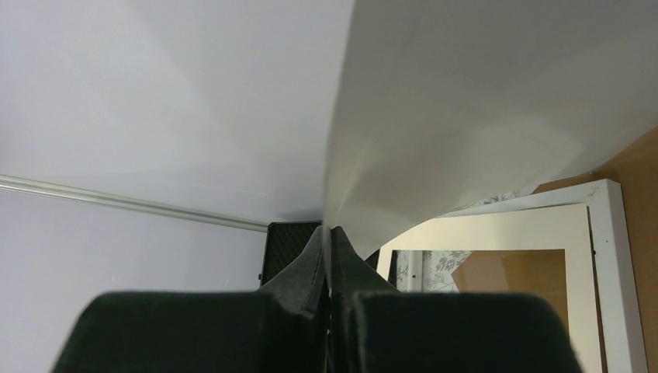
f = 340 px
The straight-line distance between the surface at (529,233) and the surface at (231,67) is 49.3 cm.
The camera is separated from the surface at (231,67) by 53.1 cm.
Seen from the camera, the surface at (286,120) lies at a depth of 64.9 cm.
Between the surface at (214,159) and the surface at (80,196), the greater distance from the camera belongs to the surface at (80,196).
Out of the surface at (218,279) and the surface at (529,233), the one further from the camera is the surface at (218,279).
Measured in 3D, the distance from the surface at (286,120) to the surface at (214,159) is 24.1 cm.
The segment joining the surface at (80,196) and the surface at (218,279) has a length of 46.0 cm.
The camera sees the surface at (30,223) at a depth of 89.3 cm.
